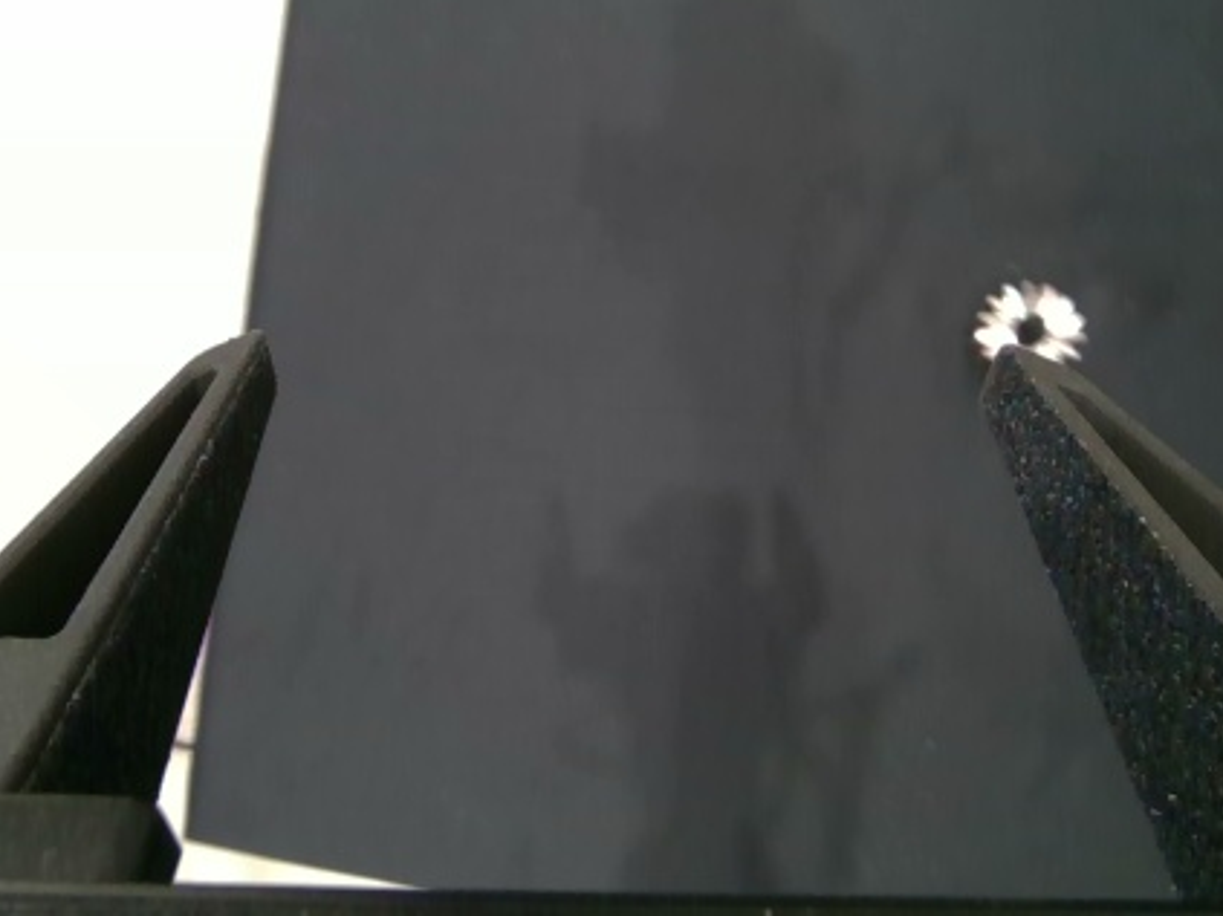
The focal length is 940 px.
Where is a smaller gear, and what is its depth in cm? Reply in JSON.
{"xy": [1030, 319], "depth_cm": 41.2}
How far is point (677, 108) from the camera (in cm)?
46.4
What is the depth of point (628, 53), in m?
0.470
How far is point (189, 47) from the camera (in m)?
0.541
